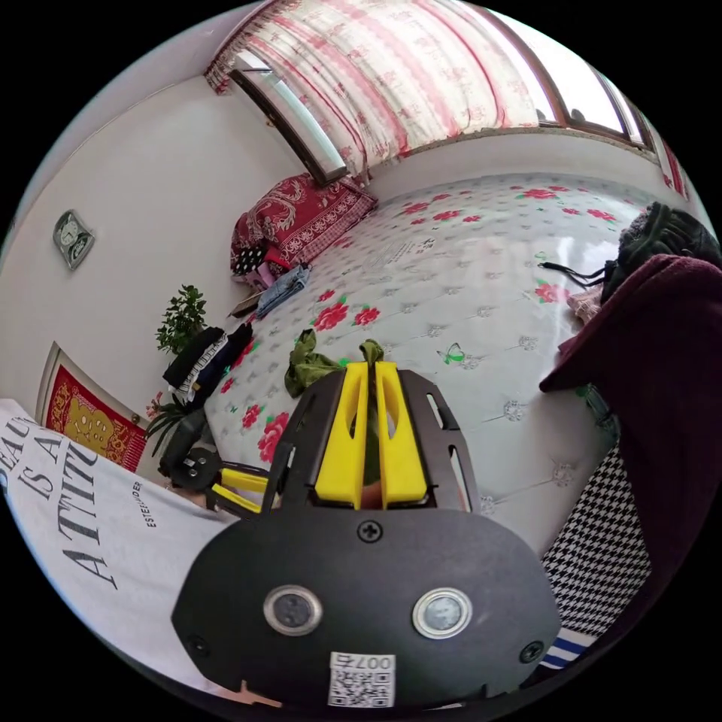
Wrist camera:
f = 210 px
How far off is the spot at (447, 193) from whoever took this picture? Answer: Somewhere near 1424 mm.
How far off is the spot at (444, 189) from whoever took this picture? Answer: Somewhere near 1520 mm.
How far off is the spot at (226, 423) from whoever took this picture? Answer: Somewhere near 836 mm.
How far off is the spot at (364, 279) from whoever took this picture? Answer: Somewhere near 1024 mm.
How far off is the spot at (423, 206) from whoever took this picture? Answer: Somewhere near 1429 mm.
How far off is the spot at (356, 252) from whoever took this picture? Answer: Somewhere near 1367 mm.
